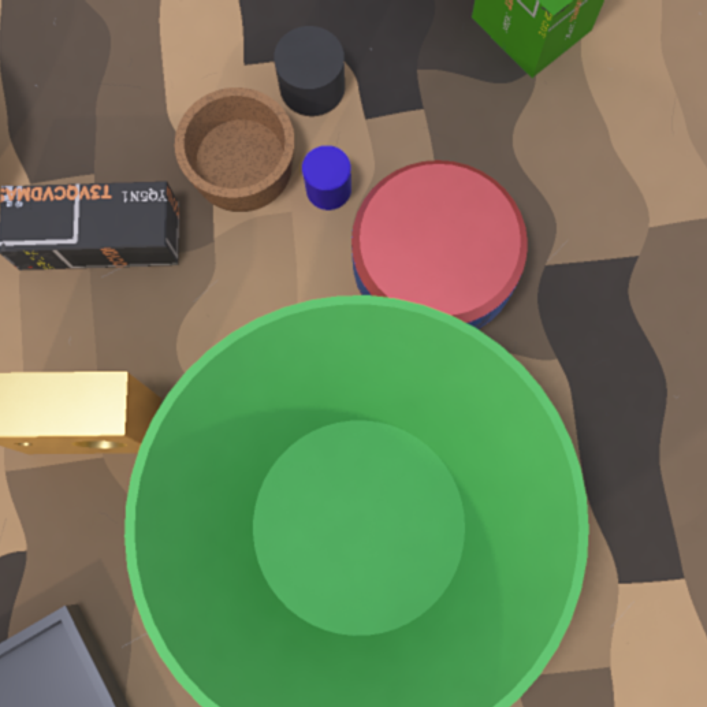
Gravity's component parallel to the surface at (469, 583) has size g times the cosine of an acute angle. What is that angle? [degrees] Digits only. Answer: 25
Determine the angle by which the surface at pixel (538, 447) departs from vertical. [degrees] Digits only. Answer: 23
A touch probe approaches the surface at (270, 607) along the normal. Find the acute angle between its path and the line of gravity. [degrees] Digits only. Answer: 65
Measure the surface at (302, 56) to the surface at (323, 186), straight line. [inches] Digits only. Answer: 2.8
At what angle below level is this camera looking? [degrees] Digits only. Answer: 76
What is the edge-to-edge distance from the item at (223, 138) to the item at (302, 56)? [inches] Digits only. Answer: 0.4
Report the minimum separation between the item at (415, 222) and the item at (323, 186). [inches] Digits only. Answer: 0.6
